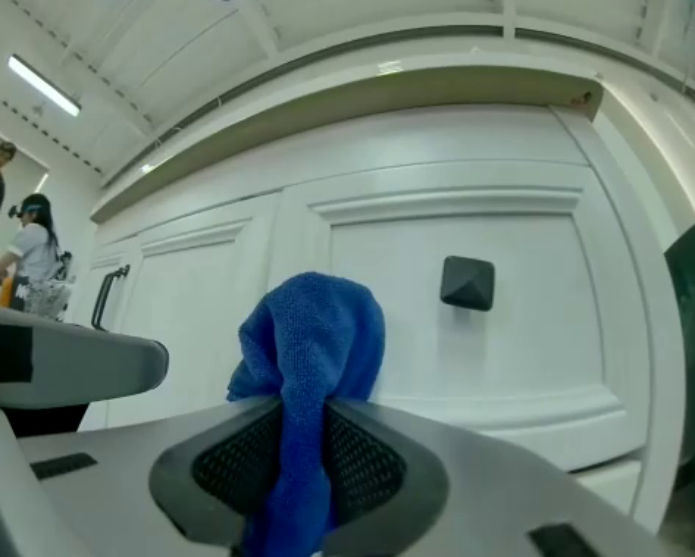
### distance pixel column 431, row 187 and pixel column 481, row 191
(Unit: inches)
1.5 inches

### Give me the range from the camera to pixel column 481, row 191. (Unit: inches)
6.0 inches

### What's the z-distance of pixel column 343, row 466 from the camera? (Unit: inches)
3.1 inches

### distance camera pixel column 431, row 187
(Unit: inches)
6.4 inches

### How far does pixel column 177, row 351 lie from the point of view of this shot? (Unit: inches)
6.7 inches

